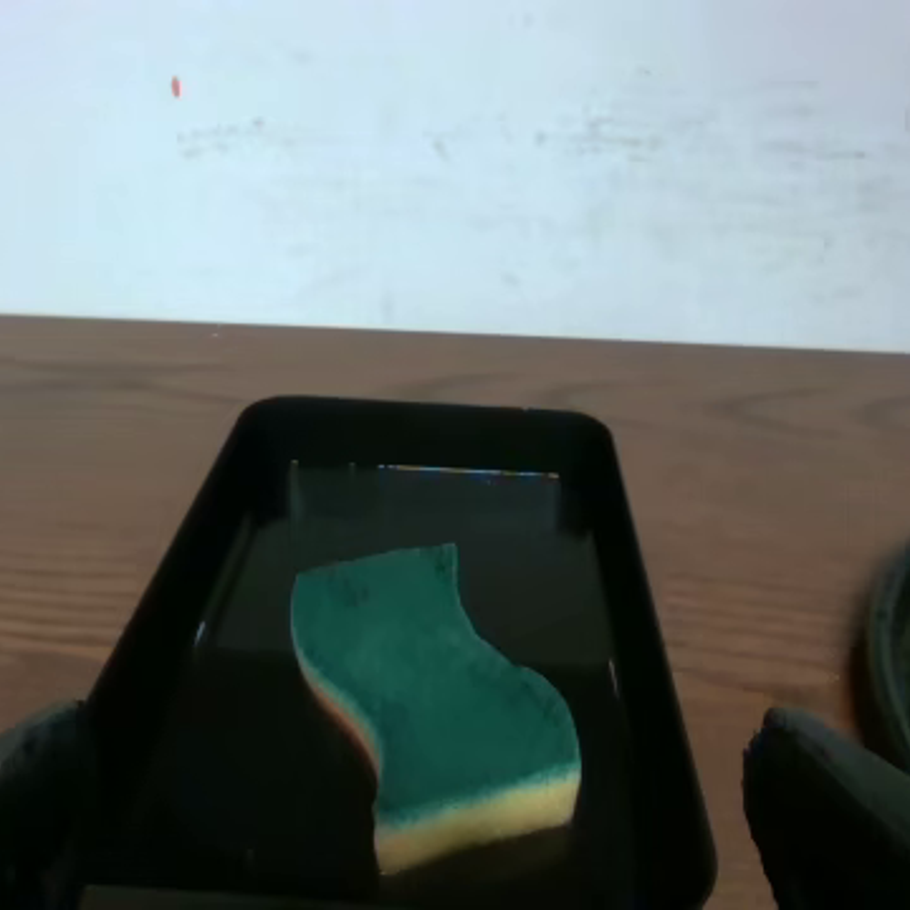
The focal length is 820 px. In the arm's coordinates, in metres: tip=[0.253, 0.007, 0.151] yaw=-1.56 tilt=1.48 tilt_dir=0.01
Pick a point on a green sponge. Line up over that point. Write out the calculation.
Green sponge: at (456, 719)
Spot straight below the gripper: below the image
Gap right in the image ≈ 0.014 m
Gap up in the image ≈ 0.120 m
Image right, in the arm's axes = (cos(yaw), sin(yaw)) = (cos(-1.56), sin(-1.56)) = (0.011, -1.000)
Image up, in the arm's axes = (-sin(yaw), cos(yaw)) = (1.000, 0.011)
Move = gap right · image right + gap up · image up = 0.014 · (0.011, -1.000) + 0.120 · (1.000, 0.011) = (0.120, -0.013) m
Target = tip + move = (0.253, 0.007) + (0.120, -0.013) = (0.373, -0.006) m
Distance to move = √(0.120² + (-0.013)²) = 0.121 m
Lined up already (within 0.02 m)? 0.121 ≥ 0.02, so no
